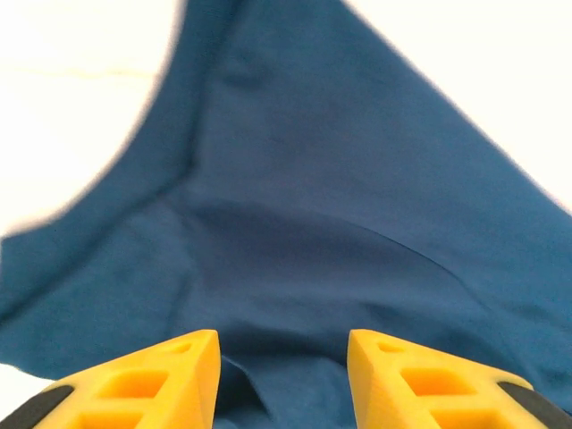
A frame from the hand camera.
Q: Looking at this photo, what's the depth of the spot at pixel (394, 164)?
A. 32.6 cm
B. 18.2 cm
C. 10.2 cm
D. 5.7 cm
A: B. 18.2 cm
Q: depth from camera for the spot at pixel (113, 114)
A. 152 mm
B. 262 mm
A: A. 152 mm
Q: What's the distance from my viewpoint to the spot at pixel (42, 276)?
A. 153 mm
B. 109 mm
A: A. 153 mm
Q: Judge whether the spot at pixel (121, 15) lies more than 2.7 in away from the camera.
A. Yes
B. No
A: A. Yes
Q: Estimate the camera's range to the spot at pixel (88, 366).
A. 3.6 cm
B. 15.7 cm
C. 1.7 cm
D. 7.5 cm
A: B. 15.7 cm
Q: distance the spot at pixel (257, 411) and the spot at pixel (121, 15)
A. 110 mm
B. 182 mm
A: B. 182 mm
